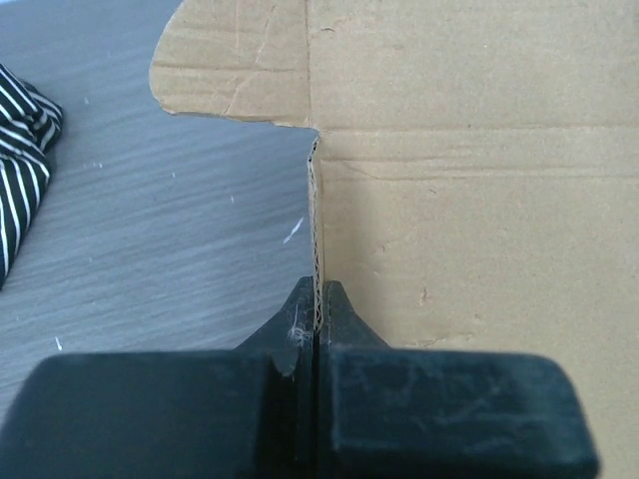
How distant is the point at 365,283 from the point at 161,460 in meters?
0.14

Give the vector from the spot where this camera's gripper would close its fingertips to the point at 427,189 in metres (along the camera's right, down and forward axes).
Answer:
(0.048, -0.039, 0.019)

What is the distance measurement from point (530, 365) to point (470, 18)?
164 mm

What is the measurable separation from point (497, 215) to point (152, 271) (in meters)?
0.24

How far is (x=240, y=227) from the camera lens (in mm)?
296

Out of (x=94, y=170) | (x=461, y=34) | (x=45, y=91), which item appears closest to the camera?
(x=461, y=34)

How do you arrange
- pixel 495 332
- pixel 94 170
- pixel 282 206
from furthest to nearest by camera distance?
pixel 94 170 > pixel 282 206 > pixel 495 332

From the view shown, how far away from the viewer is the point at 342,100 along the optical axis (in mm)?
153

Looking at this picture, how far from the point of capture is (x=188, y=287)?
28.3 centimetres

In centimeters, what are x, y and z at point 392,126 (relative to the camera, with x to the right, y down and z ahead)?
(3.0, -4.7, 16.0)

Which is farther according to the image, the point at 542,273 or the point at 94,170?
the point at 94,170

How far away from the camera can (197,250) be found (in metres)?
0.29

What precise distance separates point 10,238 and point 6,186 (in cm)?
4.1

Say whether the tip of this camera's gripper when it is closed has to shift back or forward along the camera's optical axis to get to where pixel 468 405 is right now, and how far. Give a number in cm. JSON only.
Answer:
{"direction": "back", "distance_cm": 11.7}

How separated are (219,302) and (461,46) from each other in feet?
0.70

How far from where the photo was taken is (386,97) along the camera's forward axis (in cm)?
15.8

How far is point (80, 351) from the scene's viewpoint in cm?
27.3

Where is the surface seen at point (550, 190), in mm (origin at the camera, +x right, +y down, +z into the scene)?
(110, -24, 185)

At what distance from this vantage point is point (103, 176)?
12.61 inches

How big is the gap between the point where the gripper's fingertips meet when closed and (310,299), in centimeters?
2.7

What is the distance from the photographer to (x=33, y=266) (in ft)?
0.98

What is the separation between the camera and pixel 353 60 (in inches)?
6.01

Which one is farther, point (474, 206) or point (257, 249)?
point (257, 249)

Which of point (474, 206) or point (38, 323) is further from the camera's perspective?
point (38, 323)

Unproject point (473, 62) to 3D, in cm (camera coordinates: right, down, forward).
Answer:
(6.4, -7.5, 16.3)

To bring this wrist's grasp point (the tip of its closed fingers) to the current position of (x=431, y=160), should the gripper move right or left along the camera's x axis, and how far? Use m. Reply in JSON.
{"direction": "right", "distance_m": 0.050}

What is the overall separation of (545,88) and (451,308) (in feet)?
0.35
